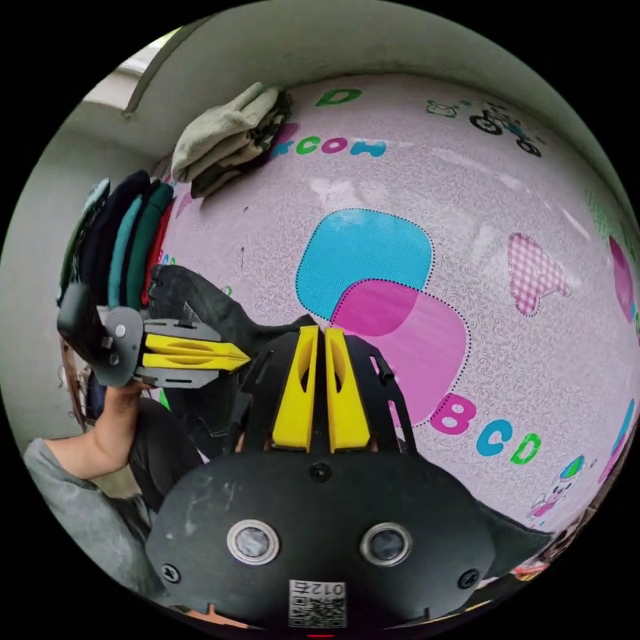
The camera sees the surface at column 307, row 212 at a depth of 10.1 inches.
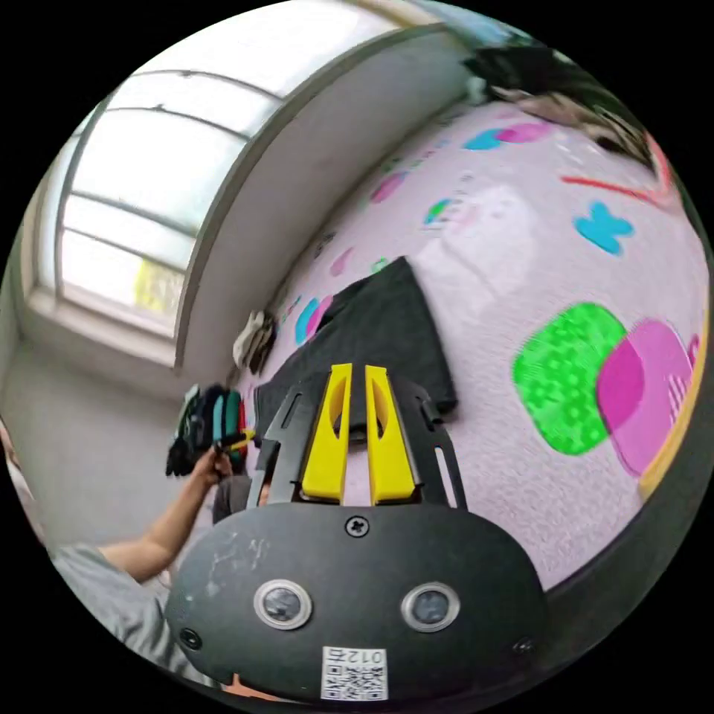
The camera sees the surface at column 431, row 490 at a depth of 2.2 inches.
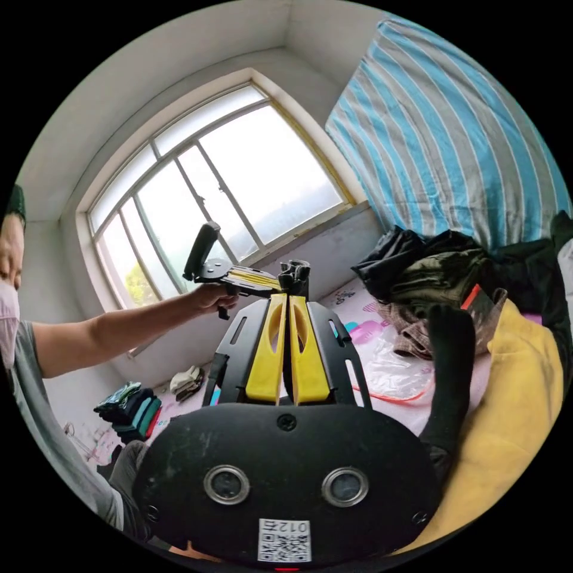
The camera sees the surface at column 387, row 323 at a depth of 28.7 inches.
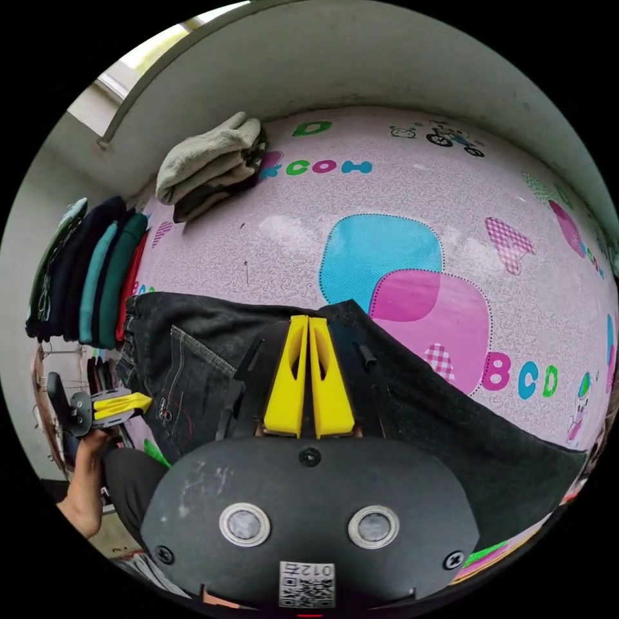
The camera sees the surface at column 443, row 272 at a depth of 7.8 inches.
